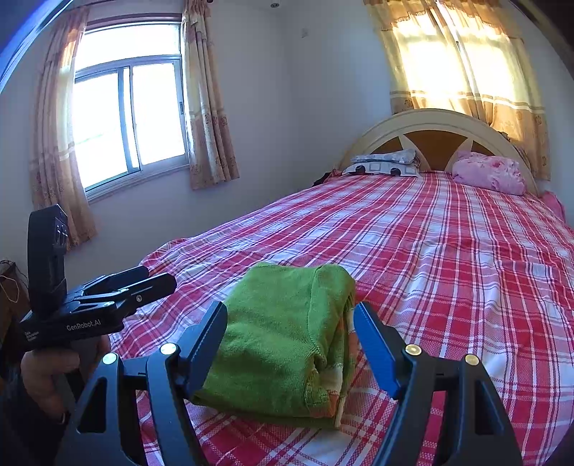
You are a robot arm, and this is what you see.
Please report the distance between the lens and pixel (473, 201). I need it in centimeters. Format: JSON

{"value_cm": 72.5}

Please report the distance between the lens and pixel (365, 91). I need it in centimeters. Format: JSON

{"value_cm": 157.1}

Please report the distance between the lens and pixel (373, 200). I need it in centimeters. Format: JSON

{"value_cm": 91.1}

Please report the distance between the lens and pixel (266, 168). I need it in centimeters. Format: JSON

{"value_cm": 195.6}

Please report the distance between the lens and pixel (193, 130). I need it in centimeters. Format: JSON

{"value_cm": 133.1}

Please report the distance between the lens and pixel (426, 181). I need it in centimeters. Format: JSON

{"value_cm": 114.7}

